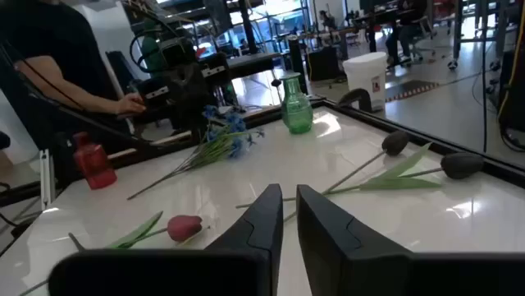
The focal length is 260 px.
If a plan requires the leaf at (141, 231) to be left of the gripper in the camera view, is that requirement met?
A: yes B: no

A

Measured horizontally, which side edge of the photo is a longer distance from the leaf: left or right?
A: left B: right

B

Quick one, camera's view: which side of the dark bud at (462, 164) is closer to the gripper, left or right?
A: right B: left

B

